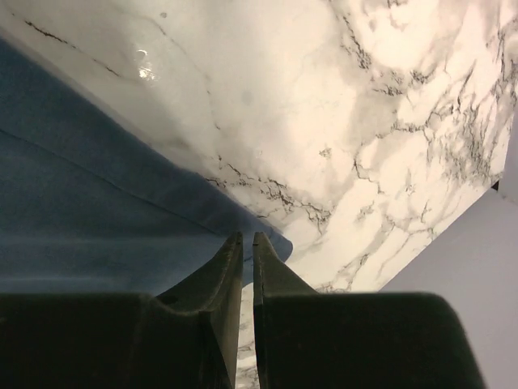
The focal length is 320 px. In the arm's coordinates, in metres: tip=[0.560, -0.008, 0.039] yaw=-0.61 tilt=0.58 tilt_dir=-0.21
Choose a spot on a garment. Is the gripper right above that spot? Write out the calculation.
Garment: at (99, 215)
Where the gripper would land: (233, 220)
Error right in the picture ≈ -0.054 m
Error up in the picture ≈ 0.029 m
Picture right, in the arm's axes = (cos(yaw), sin(yaw)) = (cos(-0.61), sin(-0.61)) = (0.820, -0.573)
Picture up, in the arm's axes = (-sin(yaw), cos(yaw)) = (0.573, 0.820)
Move = error right × picture right + error up × picture up = -0.054 × (0.820, -0.573) + 0.029 × (0.573, 0.820) = (-0.028, 0.055) m
Goal = tip + move = (0.560, -0.008) + (-0.028, 0.055) = (0.532, 0.047) m
Length of the move = √((-0.028)² + 0.055²) = 0.062 m
Lined up (within 0.02 m)? 0.062 ≥ 0.02, so no
